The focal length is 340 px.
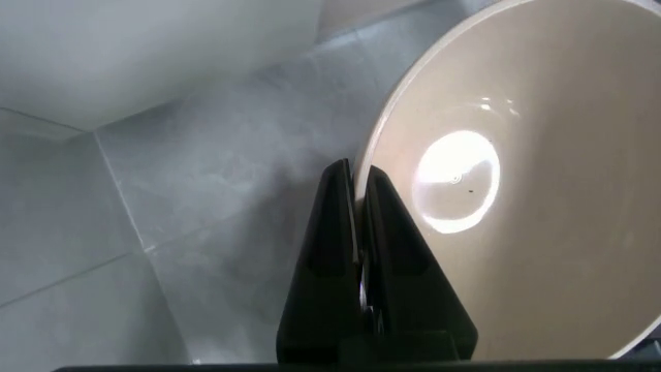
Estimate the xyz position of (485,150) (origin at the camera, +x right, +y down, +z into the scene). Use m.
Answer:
(0.076, -0.019, 0.163)

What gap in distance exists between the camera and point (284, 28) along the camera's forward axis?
467 mm

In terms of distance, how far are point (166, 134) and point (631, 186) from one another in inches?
26.71

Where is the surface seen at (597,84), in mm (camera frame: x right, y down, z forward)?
(104, -41, 129)

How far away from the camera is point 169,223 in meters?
0.650

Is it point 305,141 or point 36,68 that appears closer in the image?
point 36,68

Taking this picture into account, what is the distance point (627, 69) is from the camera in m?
0.119

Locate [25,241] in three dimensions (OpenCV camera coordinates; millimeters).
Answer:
(-347, 59, 382)

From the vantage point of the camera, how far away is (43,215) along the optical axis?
1.395 feet

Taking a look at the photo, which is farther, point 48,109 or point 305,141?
point 305,141

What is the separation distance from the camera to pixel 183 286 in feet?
2.164

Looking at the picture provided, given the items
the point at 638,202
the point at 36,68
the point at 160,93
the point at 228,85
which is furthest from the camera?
the point at 228,85

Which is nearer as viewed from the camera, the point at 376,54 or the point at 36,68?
the point at 36,68

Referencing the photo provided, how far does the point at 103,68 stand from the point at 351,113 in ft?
1.453

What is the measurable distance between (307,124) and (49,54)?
17.05 inches

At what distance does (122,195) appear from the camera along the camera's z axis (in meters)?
0.635

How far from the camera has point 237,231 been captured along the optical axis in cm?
67.1

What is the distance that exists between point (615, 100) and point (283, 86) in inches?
24.10

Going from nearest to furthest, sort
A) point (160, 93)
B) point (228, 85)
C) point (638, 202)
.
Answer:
point (638, 202), point (160, 93), point (228, 85)

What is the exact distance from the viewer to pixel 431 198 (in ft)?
0.549

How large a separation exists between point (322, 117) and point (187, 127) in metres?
0.266

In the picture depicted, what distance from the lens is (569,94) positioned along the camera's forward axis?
0.138m

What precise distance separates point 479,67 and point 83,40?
357 millimetres
